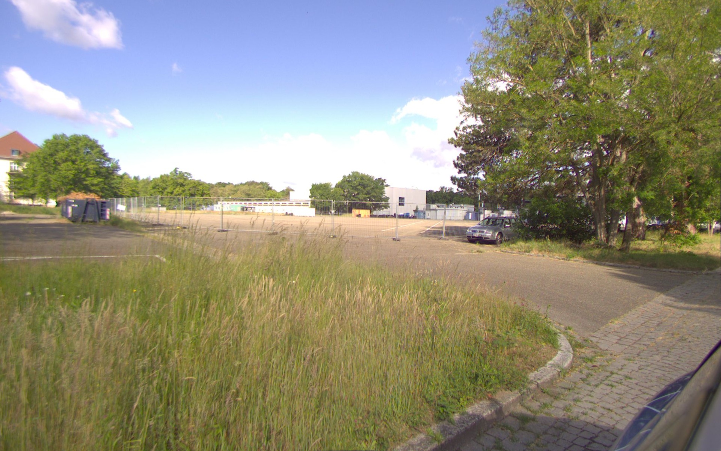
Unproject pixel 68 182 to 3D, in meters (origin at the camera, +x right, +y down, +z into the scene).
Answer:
(-46.75, -6.06, 60.80)

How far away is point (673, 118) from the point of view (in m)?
12.0

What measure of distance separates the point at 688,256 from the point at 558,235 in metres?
5.45

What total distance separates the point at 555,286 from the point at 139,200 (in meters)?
30.4

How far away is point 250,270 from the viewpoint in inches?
185

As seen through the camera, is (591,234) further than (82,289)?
Yes

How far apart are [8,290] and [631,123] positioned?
17097 mm

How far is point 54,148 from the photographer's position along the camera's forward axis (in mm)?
61272

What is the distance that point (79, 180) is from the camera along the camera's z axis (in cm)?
6463

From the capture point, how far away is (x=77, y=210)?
1000 inches

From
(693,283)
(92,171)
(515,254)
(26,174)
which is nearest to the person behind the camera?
(693,283)

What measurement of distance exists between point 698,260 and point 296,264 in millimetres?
14679

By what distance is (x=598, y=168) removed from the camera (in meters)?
15.4

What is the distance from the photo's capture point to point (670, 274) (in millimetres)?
10761

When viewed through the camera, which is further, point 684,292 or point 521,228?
point 521,228

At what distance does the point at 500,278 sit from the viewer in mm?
8874

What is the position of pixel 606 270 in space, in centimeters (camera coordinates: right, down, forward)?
(735, 138, 1092)

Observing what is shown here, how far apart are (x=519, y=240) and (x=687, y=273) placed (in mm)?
6407

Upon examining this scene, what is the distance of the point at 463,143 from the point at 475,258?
13.7 metres

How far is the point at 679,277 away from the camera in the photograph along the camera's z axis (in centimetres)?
1013

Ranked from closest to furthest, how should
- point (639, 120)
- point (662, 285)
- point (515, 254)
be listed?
point (662, 285)
point (639, 120)
point (515, 254)

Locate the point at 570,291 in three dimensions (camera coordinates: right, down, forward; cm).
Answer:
(441, 139, 764)
